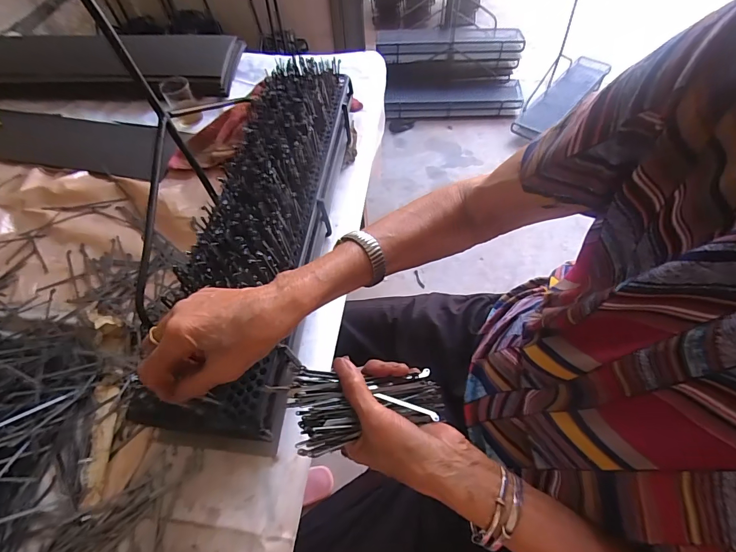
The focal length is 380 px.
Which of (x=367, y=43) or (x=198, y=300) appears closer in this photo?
(x=198, y=300)

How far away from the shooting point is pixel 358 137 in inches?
29.09

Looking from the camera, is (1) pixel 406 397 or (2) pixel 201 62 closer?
(1) pixel 406 397

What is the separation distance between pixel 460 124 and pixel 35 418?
5.614 ft

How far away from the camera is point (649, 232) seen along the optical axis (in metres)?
0.255

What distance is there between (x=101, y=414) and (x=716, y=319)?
1.889ft

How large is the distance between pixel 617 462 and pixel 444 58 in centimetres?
180.9

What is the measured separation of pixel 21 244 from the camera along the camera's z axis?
61.4cm

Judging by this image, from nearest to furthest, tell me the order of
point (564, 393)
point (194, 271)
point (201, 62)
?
point (564, 393) → point (194, 271) → point (201, 62)

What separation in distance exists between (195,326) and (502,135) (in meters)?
1.665

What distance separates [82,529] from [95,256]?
1.271ft

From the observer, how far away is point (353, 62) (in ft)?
2.904

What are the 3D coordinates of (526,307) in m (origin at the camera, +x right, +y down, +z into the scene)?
(0.186, 0.038, 0.449)

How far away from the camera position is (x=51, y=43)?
3.392 feet

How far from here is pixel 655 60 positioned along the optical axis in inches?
8.89

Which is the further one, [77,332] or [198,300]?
[77,332]

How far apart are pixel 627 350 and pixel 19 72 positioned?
1.514 meters

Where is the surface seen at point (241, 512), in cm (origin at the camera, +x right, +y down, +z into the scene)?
(-13.4, 25.1, 40.4)

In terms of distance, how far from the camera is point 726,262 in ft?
0.602

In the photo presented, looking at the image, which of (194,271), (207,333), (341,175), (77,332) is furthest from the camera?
(341,175)

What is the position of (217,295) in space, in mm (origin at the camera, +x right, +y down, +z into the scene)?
(-124, 16, 314)

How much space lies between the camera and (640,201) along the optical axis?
0.255 meters

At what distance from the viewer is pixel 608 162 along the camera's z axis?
0.866 feet
